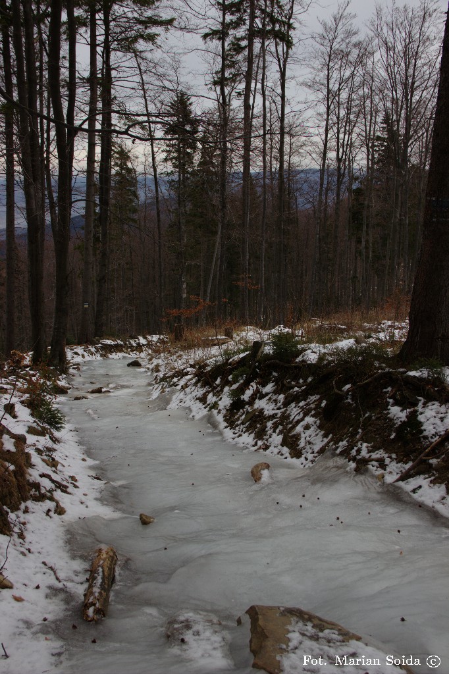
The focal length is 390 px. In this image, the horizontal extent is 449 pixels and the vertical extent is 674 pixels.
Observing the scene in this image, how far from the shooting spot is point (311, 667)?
1758mm

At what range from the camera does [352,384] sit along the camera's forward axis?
469cm

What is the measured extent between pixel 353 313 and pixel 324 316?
9.09ft

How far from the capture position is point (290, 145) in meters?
24.5

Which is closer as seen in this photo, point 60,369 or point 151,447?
point 151,447

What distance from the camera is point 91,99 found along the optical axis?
400 inches

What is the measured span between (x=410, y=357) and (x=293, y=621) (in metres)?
3.20

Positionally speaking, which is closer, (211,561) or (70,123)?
(211,561)

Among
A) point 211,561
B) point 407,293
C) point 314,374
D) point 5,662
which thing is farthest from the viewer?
point 407,293

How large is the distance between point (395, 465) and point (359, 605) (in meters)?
1.63

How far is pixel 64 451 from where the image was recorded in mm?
4945

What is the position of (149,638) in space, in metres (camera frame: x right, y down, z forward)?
(-0.42, 1.68, 2.18)

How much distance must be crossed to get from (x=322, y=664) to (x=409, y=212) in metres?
34.3

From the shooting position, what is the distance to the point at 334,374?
200 inches

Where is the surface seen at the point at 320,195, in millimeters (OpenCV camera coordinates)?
(4744, -6993, 19406)

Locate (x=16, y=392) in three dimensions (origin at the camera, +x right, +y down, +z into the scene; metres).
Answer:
(-3.15, 0.84, 5.92)

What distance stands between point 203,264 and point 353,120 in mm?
13755

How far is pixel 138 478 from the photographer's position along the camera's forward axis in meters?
4.67

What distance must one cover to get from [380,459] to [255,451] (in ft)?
6.10

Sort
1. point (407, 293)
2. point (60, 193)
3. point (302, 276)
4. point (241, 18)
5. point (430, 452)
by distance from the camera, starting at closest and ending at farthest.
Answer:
point (430, 452), point (60, 193), point (241, 18), point (407, 293), point (302, 276)

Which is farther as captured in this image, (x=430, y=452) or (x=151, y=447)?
(x=151, y=447)

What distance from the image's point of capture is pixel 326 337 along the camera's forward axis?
654cm

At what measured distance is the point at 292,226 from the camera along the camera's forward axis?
110 ft
